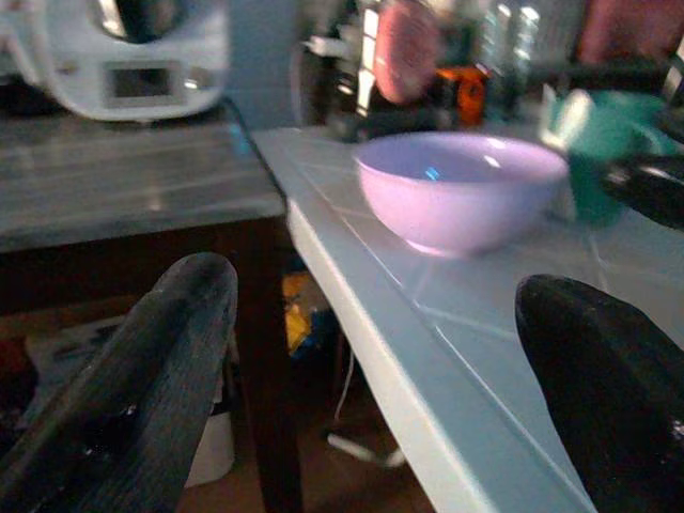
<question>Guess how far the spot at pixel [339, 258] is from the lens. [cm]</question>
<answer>31 centimeters, roughly.</answer>
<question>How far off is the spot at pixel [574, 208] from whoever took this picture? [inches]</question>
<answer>Around 14 inches.</answer>
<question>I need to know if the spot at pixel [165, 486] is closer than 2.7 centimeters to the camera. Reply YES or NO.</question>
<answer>NO.</answer>
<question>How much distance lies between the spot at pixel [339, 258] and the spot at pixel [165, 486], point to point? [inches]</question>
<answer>About 10 inches, straight-line.</answer>
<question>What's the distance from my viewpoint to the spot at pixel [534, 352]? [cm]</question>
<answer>Approximately 9 centimeters.</answer>
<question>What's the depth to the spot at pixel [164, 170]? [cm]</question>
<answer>50 centimeters or so.</answer>
